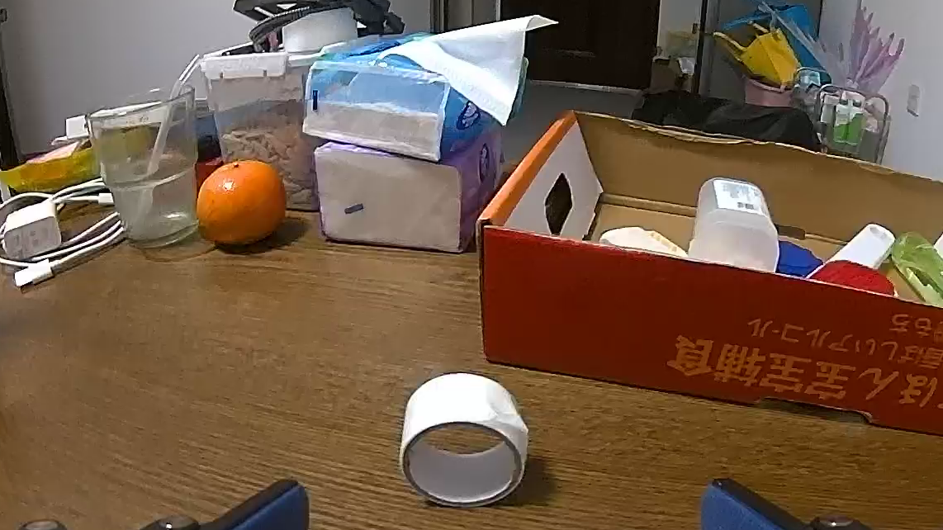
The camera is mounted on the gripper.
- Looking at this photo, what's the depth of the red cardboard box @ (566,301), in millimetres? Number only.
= 269
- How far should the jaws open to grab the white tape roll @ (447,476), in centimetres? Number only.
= 4.3
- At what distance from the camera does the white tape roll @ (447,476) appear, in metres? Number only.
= 0.222
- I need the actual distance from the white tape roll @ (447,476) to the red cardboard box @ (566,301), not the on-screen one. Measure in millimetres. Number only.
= 94
